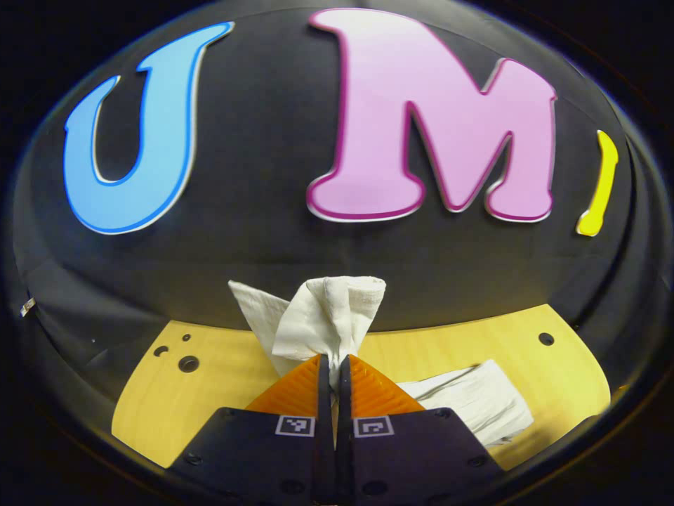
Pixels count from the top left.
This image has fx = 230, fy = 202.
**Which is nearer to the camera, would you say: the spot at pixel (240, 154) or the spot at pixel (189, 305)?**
Looks like the spot at pixel (240, 154).

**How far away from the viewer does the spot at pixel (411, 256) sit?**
272 millimetres, roughly.

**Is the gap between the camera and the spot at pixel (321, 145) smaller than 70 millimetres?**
no

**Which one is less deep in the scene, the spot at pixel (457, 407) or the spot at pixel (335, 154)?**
Going with the spot at pixel (335, 154).

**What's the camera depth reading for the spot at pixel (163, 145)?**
The depth is 153 millimetres.

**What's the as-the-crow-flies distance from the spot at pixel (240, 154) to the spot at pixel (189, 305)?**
About 348 millimetres apart.

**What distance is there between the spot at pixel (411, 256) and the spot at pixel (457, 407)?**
Looks like 306 millimetres.

